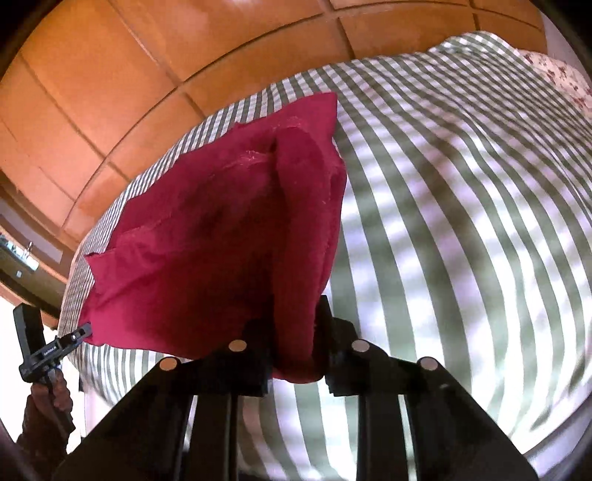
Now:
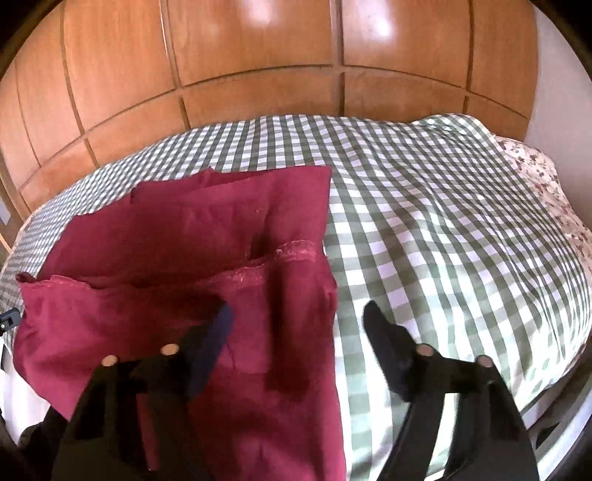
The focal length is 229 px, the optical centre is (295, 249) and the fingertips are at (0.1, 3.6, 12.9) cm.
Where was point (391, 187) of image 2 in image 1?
[422, 118]
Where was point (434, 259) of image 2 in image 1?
[487, 191]
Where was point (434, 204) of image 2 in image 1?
[475, 128]
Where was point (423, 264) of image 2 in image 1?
[475, 200]
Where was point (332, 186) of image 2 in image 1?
[355, 129]
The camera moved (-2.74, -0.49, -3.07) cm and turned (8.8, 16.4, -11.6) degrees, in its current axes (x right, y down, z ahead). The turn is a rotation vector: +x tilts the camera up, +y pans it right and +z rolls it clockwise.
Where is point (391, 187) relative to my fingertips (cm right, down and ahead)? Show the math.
Match in image 1: (422, 118)
Lens distortion: too large to triangulate
Estimated depth ≈ 29.1 cm
Right of the camera ≈ 13.4 cm
Down from the camera ≈ -8.7 cm
Offset = (right, down, depth) - fingertips = (13.4, -8.7, 29.1) - (0.1, 3.6, 12.9) = (13.3, -12.3, 16.2) cm
Between the fingers? no
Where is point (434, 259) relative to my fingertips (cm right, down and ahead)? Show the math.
Match in image 1: (487, 191)
Lens distortion: too large to triangulate
Estimated depth ≈ 18.6 cm
Right of the camera ≈ 13.0 cm
Down from the camera ≈ 0.9 cm
Offset = (right, down, depth) - fingertips = (13.0, 0.9, 18.6) - (0.1, 3.6, 12.9) = (12.9, -2.7, 5.7) cm
Between the fingers? no
